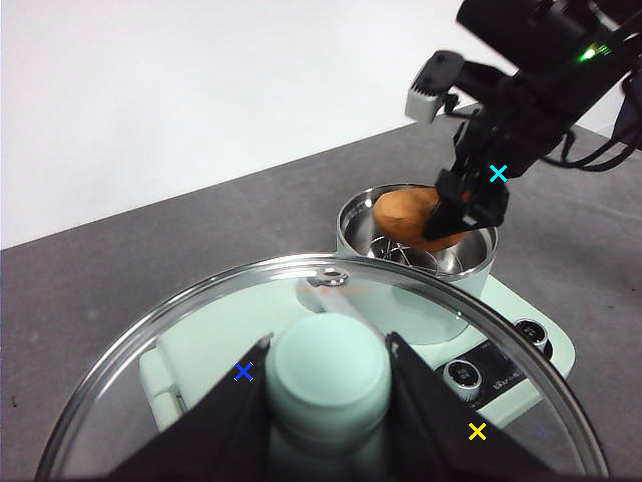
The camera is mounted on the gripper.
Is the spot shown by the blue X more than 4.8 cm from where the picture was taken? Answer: yes
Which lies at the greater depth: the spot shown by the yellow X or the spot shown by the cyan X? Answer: the spot shown by the cyan X
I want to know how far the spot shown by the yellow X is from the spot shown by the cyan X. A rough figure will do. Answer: 32 cm
